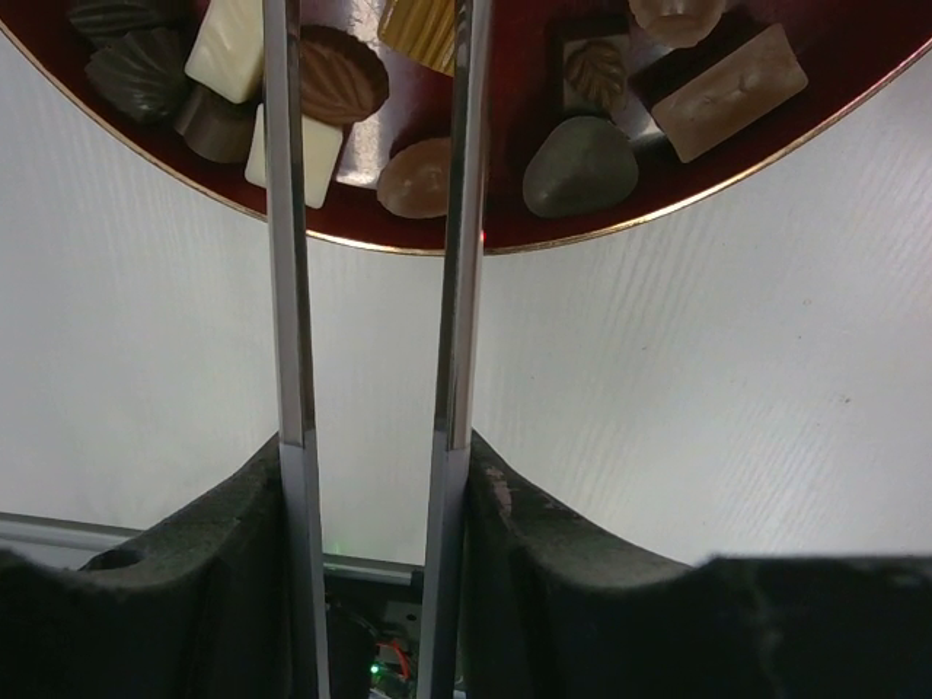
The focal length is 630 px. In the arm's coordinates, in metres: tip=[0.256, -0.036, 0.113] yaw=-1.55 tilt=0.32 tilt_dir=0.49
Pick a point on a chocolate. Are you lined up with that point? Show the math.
Chocolate: at (412, 188)
Going straight down, the gripper lands at: (420, 245)
Error right in the image ≈ -0.001 m
Error up in the image ≈ 0.029 m
Image right, in the arm's axes = (cos(yaw), sin(yaw)) = (cos(-1.55), sin(-1.55)) = (0.021, -1.000)
Image up, in the arm's axes = (-sin(yaw), cos(yaw)) = (1.000, 0.021)
Move = error right × image right + error up × image up = -0.001 × (0.021, -1.000) + 0.029 × (1.000, 0.021) = (0.029, 0.002) m
New position = tip + move = (0.256, -0.036) + (0.029, 0.002) = (0.285, -0.034) m
Distance to move = √(0.029² + 0.002²) = 0.029 m
Lined up (within 0.02 m)? 0.029 ≥ 0.02, so no
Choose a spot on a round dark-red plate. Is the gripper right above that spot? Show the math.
Round dark-red plate: at (858, 37)
Going straight down, the gripper lands at: (420, 245)
Error right in the image ≈ 0.116 m
Error up in the image ≈ 0.076 m
Image right, in the arm's axes = (cos(yaw), sin(yaw)) = (cos(-1.55), sin(-1.55)) = (0.021, -1.000)
Image up, in the arm's axes = (-sin(yaw), cos(yaw)) = (1.000, 0.021)
Move = error right × image right + error up × image up = 0.116 × (0.021, -1.000) + 0.076 × (1.000, 0.021) = (0.078, -0.114) m
New position = tip + move = (0.256, -0.036) + (0.078, -0.114) = (0.334, -0.150) m
Distance to move = √(0.078² + (-0.114)²) = 0.138 m
Lined up (within 0.02 m)? 0.138 ≥ 0.02, so no
